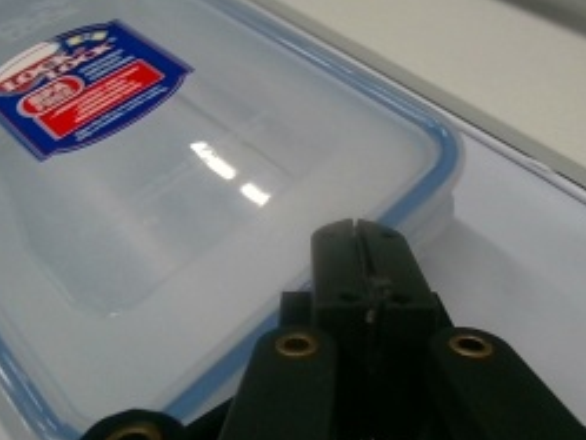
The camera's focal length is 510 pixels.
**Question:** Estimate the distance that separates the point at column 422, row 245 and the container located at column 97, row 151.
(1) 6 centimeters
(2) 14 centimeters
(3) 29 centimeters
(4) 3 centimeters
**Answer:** (2) 14 centimeters

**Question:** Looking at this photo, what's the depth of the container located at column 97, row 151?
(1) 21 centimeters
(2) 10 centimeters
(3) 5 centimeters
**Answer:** (1) 21 centimeters

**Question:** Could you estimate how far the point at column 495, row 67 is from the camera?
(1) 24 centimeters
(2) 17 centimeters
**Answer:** (1) 24 centimeters

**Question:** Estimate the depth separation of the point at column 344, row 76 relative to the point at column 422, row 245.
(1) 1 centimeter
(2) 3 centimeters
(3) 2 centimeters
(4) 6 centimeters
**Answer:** (2) 3 centimeters

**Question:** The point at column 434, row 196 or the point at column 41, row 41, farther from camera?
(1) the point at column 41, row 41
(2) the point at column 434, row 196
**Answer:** (1) the point at column 41, row 41

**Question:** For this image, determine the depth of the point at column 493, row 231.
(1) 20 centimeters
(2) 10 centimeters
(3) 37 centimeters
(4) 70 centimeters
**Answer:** (1) 20 centimeters

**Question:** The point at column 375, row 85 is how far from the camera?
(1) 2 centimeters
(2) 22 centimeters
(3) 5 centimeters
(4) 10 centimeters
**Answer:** (2) 22 centimeters

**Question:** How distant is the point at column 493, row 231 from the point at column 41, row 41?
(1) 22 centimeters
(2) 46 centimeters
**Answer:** (1) 22 centimeters

